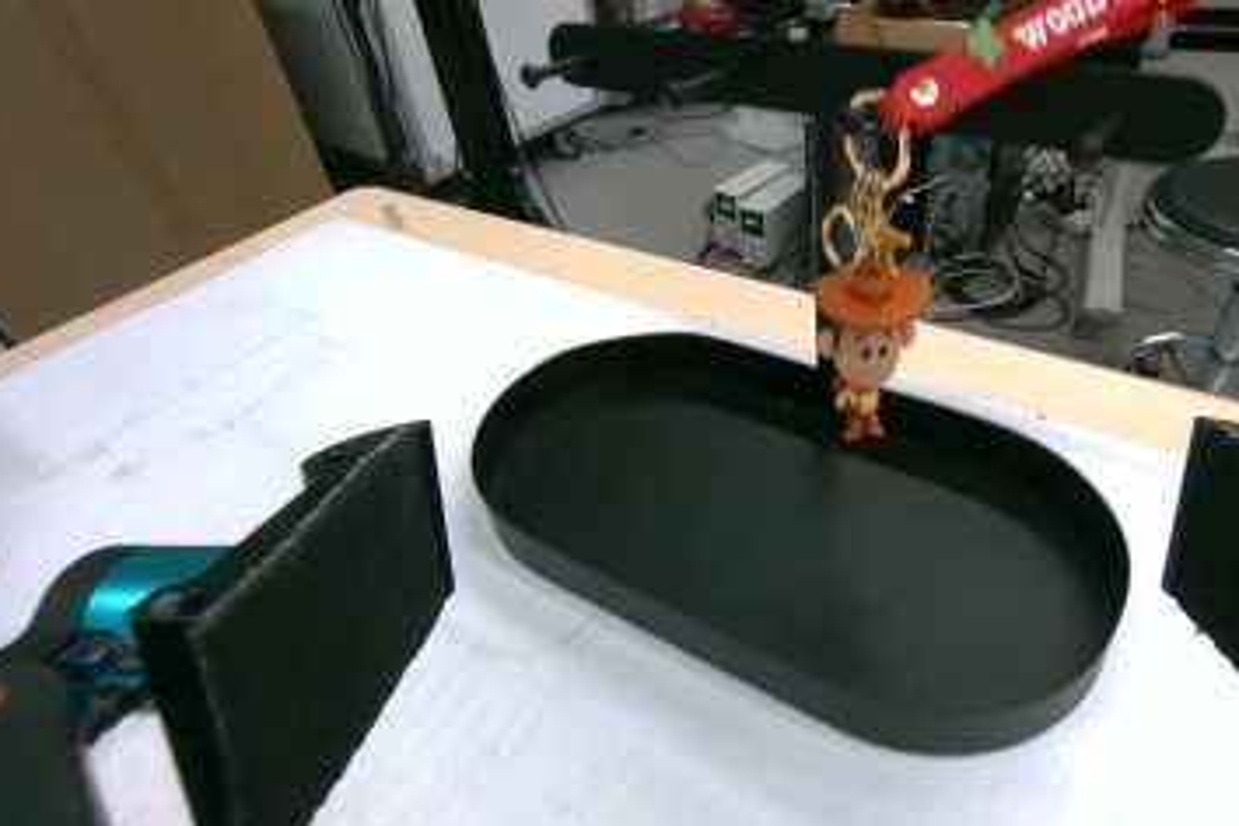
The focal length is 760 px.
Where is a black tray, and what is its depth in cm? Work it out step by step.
Location: (887, 572)
Edge pixels: (482, 432), (1106, 640)
Size in pixels = √((1106 - 482)² + (640 - 432)²) = 658 px
Physical size ≈ 29.1 cm
Depth = focal length × physical size / size in pixels = 760 × 29.1 / 658 = 33.6 cm
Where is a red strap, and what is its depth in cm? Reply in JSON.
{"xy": [1016, 36], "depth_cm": 21.6}
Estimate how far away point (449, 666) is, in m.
0.304
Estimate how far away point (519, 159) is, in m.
1.458
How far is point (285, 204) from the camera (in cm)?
182.2
